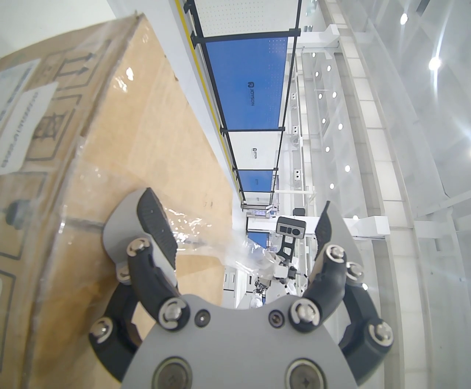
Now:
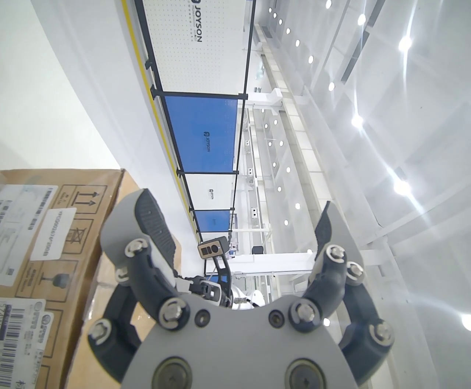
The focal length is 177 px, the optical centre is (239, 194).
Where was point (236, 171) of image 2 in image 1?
[282, 128]
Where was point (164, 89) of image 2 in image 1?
[204, 34]
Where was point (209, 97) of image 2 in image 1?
[255, 38]
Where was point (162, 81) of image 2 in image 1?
[203, 25]
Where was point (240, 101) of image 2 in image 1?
[290, 41]
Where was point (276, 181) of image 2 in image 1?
[325, 140]
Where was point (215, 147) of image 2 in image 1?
[260, 100]
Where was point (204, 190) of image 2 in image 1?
[247, 149]
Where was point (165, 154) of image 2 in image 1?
[208, 111]
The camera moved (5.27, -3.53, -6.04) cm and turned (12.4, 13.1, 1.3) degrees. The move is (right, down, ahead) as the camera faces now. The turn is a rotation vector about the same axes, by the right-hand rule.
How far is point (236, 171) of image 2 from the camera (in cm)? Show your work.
Match in image 1: (282, 128)
Lens distortion: small
Corrected for the turn = (282, 128) rotated by (-12.4, -13.1, -1.3) degrees = (238, 170)
Shift in x = 238 - 236 = 2 px, too small to triangulate
Depth ≈ 341.8 cm
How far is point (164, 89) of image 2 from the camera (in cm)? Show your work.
Match in image 1: (204, 34)
Lens distortion: too large to triangulate
Depth ≈ 212.6 cm
